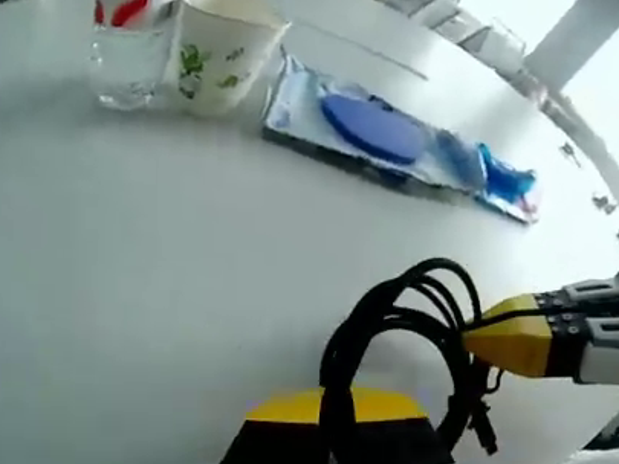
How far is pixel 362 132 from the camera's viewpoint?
264 millimetres

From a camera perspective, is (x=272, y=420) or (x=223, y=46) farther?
(x=223, y=46)

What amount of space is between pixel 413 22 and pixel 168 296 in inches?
42.90

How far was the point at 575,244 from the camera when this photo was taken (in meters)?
0.41

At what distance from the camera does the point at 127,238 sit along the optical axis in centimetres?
14.8

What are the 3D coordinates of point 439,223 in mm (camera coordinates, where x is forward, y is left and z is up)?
(257, -108, 8)

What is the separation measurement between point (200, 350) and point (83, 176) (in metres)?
0.12

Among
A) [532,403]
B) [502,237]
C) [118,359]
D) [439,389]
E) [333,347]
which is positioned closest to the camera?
[118,359]

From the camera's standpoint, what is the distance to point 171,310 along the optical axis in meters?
0.14

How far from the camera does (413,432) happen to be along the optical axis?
69 mm

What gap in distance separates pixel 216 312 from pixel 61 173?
4.99 inches

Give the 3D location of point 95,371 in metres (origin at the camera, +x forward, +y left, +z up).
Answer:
(0.108, 0.093, -0.058)

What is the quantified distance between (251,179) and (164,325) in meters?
0.11

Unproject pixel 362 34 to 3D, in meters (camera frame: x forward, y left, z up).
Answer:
(0.495, -0.090, 0.354)

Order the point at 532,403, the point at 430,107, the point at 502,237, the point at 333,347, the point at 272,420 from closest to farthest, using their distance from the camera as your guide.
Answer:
1. the point at 272,420
2. the point at 333,347
3. the point at 532,403
4. the point at 502,237
5. the point at 430,107

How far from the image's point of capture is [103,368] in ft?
0.36

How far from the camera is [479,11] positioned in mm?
2874

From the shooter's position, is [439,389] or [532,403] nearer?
[439,389]

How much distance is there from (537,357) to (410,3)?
330.8cm

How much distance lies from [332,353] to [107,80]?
221 mm

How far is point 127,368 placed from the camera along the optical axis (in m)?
0.12

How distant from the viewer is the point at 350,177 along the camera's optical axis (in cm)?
24.2
